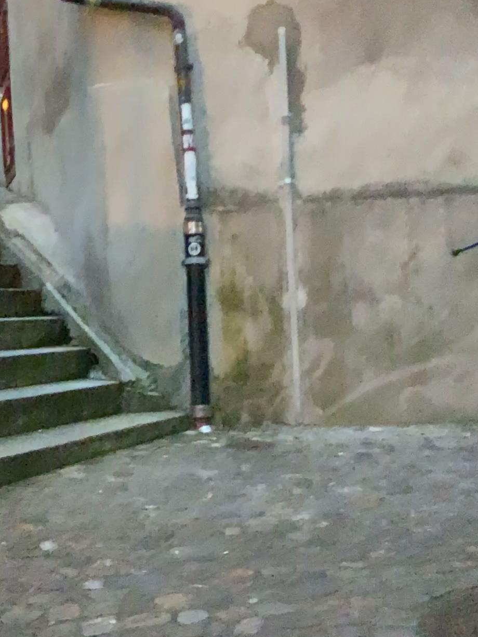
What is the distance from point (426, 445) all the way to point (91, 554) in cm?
187

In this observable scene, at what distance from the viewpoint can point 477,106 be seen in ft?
15.8

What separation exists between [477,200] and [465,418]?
1.25 metres

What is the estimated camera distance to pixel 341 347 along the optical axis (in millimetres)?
4659

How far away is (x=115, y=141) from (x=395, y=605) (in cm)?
344

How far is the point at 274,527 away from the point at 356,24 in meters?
3.24

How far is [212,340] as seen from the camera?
466 cm

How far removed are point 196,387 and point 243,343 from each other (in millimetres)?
361

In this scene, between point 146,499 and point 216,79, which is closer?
point 146,499

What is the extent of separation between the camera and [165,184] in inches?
188

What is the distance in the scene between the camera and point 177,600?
7.28 ft

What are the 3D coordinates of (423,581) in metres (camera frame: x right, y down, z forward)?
(0.51, 0.73, 2.28)

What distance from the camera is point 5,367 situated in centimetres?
424

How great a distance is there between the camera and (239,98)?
15.8 ft

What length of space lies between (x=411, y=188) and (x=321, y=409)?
54.3 inches

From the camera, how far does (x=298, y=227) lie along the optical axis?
472cm

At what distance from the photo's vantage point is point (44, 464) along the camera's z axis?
3561mm

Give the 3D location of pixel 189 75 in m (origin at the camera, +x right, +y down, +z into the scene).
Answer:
(-0.29, -1.43, 4.81)

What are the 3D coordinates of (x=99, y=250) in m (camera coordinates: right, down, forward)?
(-0.84, -0.41, 4.89)
